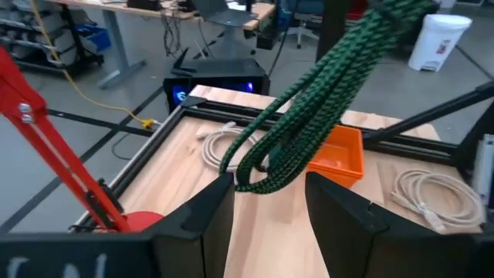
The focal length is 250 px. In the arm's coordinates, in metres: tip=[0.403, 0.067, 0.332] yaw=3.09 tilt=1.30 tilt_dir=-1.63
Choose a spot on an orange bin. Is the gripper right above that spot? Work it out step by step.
Orange bin: at (335, 168)
Going straight down, the gripper lands: below the picture
Error right in the picture ~ 0.171 m
Error up in the picture ~ 0.295 m
Picture right, in the arm's axes = (cos(yaw), sin(yaw)) = (cos(3.09), sin(3.09)) = (-0.999, 0.052)
Picture up, in the arm's axes = (-sin(yaw), cos(yaw)) = (-0.052, -0.999)
Move = error right * picture right + error up * picture up = 0.171 * (-0.999, 0.052) + 0.295 * (-0.052, -0.999) = (-0.186, -0.286) m
Target = tip + move = (0.403, 0.067) + (-0.186, -0.286) = (0.217, -0.219) m
Distance to move = sqrt((-0.186)**2 + (-0.286)**2) = 0.341 m
Lined up (within 0.02 m)? 0.341 >= 0.02, so no
